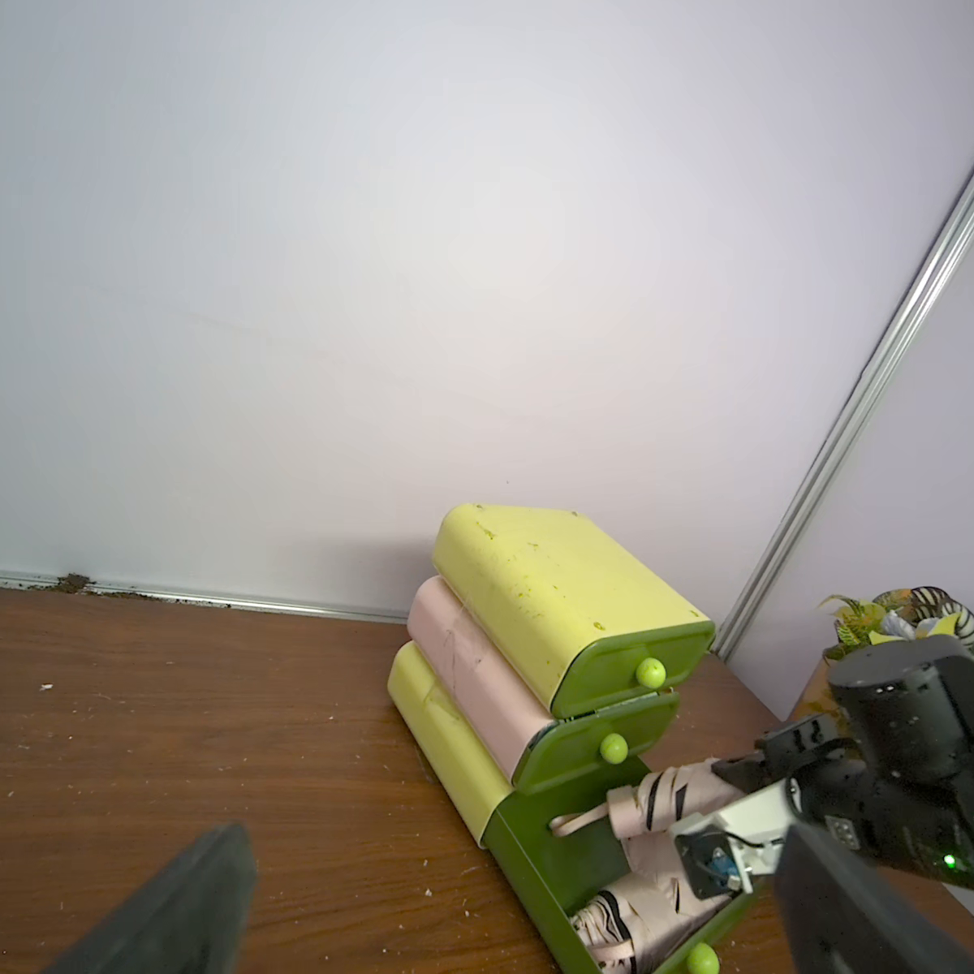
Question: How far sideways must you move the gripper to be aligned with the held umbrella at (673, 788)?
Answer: 131 millimeters to the right

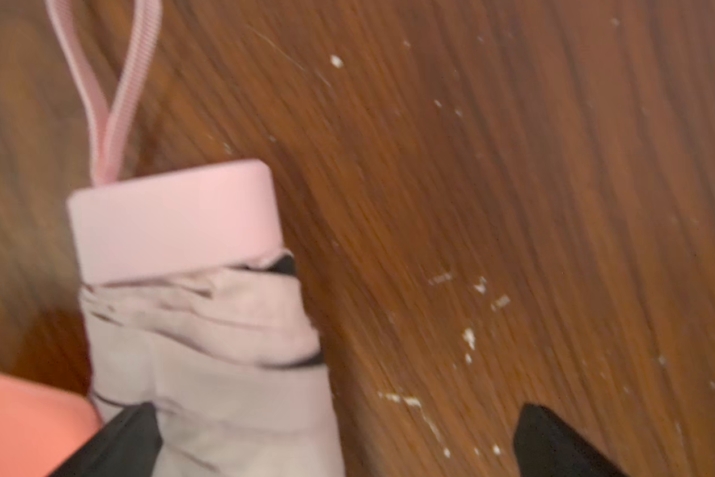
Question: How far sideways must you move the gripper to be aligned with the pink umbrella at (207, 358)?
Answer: 26 millimeters to the left

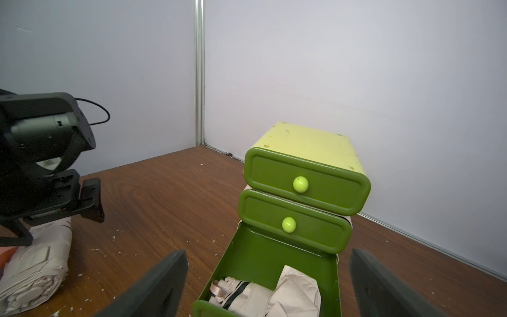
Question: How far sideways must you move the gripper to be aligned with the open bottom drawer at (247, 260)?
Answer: 22 millimeters to the left

